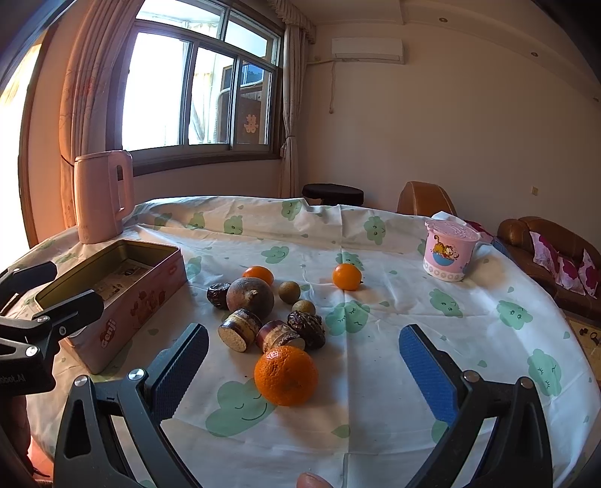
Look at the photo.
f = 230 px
depth of the spot at pixel 236,205
48.0 cm
Ranking the spot at pixel 339,205 and the spot at pixel 284,78 by distance from the camera, which comes out farther?
the spot at pixel 284,78
Which of the spot at pixel 280,61 and the spot at pixel 183,172 is the camera farther from?
the spot at pixel 280,61
Please determine how far apart the spot at pixel 284,78 and the spot at pixel 339,205 are.
220.2 cm
How far does the spot at pixel 251,292 lie from the point of view of this shot?
21.4 cm
I need to know if the spot at pixel 163,182 is closer than 51 cm to the camera. (Y/N)
N
I want to know how far the spot at pixel 163,182 is from the spot at pixel 280,61.
185.8 cm
